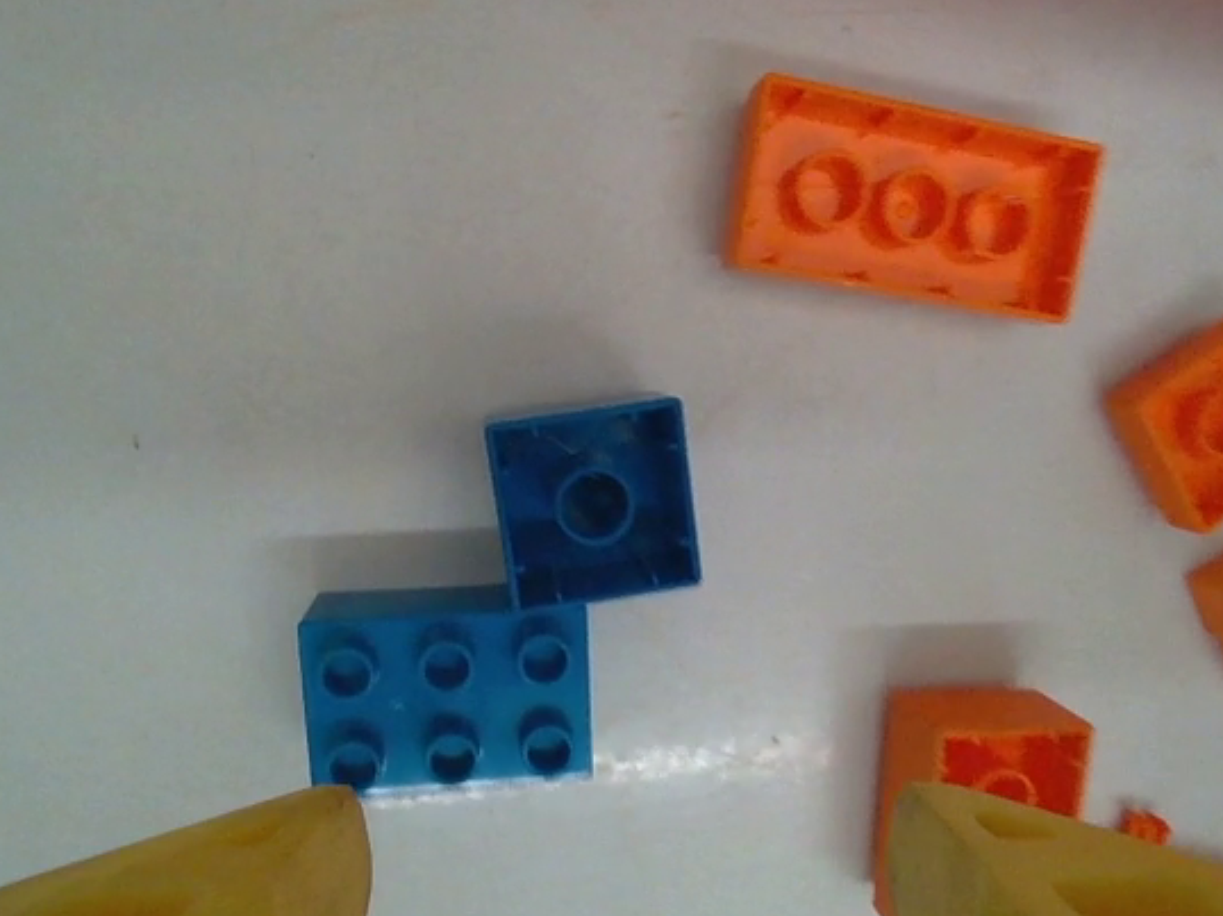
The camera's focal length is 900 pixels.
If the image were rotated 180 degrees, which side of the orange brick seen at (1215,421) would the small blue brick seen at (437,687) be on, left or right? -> right
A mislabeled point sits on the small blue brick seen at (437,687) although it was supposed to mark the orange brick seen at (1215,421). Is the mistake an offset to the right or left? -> left
